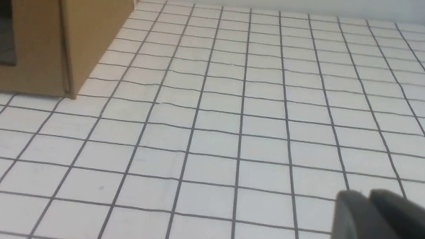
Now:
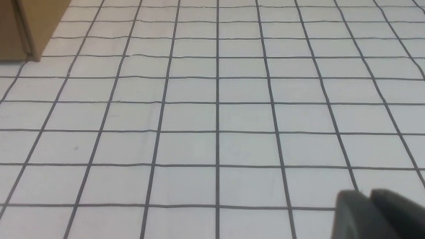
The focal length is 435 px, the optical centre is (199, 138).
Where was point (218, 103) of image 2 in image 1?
[239, 159]
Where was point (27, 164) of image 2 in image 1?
[54, 199]
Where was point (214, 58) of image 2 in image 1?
[239, 114]
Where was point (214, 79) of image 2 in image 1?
[237, 135]
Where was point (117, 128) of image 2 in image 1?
[141, 172]
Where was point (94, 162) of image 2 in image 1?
[117, 203]
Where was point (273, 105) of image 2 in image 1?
[291, 167]
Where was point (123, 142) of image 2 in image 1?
[146, 187]
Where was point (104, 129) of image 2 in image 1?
[129, 172]
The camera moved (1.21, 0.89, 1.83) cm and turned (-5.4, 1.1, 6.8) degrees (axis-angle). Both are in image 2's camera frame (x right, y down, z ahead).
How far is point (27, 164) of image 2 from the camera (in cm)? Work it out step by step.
Same point in image 1: (54, 199)
Lens distortion: small
Without the rotation = (54, 199) rotated by (5.4, -1.1, -6.8) degrees = (52, 175)
Disparity in x = 52 - 27 = 25 px
Pixels from centre = 52 - 199 = -147 px
Depth = (focal length * move right - pixels from centre * move ahead) / disparity = (435 * 1.21 - (-147) * 1.83) / 25 = (526.35 - (-269.01)) / 25 = 795.36 / 25 = 31.8 cm
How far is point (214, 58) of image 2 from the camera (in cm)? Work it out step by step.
Same point in image 1: (239, 114)
Lens distortion: small
Without the rotation = (239, 114) rotated by (5.4, -1.1, -6.8) degrees = (225, 69)
Disparity in x = 225 - 214 = 11 px
Pixels from centre = 225 - 199 = 26 px
Depth = (focal length * move right - pixels from centre * move ahead) / disparity = (435 * 1.21 - 26 * 1.83) / 11 = (526.35 - 47.58) / 11 = 478.77 / 11 = 43.5 cm
